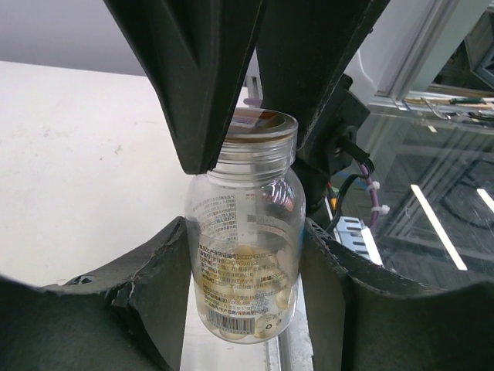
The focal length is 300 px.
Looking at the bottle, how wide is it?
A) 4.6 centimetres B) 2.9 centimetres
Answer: A
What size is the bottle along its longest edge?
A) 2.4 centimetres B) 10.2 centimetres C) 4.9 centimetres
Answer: B
